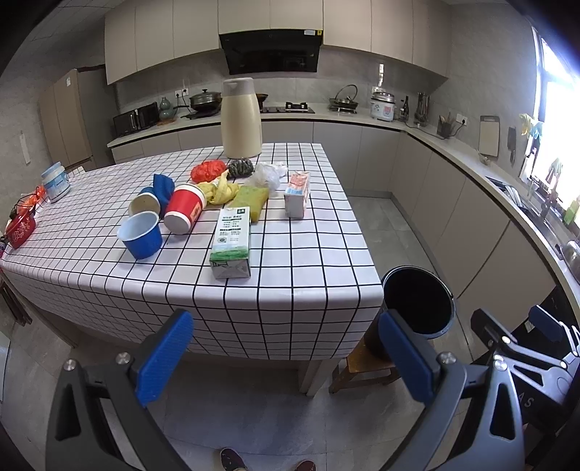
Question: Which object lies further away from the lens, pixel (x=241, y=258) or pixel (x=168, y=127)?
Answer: pixel (x=168, y=127)

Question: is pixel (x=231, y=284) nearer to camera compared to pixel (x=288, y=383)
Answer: Yep

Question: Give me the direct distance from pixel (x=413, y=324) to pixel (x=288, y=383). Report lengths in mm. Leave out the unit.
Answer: 653

